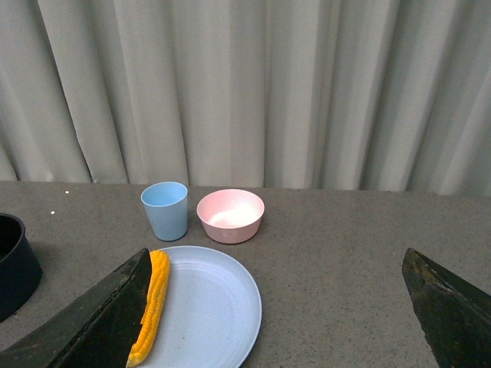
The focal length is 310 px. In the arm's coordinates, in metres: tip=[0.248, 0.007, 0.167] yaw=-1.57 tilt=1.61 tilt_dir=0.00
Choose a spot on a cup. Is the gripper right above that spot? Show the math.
Cup: pixel (167, 215)
Spot straight below the gripper: below the picture
Gap right in the picture ≈ -0.141 m
Gap up in the picture ≈ 0.339 m
Picture right, in the arm's axes = (cos(yaw), sin(yaw)) = (cos(-1.57), sin(-1.57)) = (0.001, -1.000)
Picture up, in the arm's axes = (-sin(yaw), cos(yaw)) = (1.000, 0.001)
Move = gap right × picture right + gap up × picture up = -0.141 × (0.001, -1.000) + 0.339 × (1.000, 0.001) = (0.339, 0.141) m
New position = tip + move = (0.248, 0.007) + (0.339, 0.141) = (0.587, 0.148) m
Length of the move = √(0.339² + 0.141²) = 0.367 m
Lined up (within 0.02 m)? 0.367 ≥ 0.02, so no
